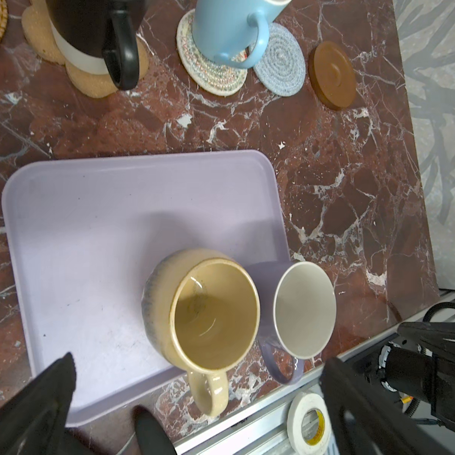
forward distance from fingertips along the approach axis to the cup @ <200, 305>: 16 cm.
the tray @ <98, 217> distance from fingertips: 20 cm.
